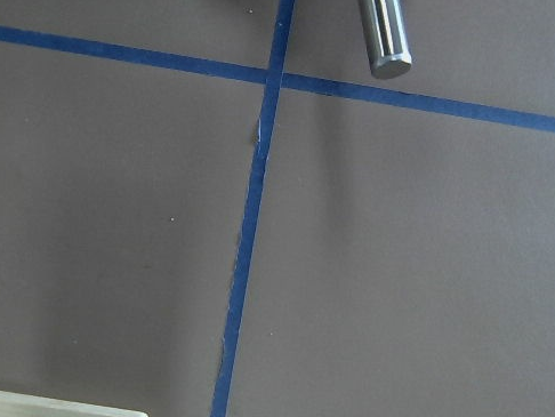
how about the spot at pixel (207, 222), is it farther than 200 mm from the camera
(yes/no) yes
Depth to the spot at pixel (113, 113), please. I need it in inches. 14.1 in
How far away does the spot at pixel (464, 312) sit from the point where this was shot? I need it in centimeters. 36.1 cm
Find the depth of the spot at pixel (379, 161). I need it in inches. 14.3 in
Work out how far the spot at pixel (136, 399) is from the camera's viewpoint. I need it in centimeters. 34.8 cm
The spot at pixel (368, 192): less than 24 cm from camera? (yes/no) no
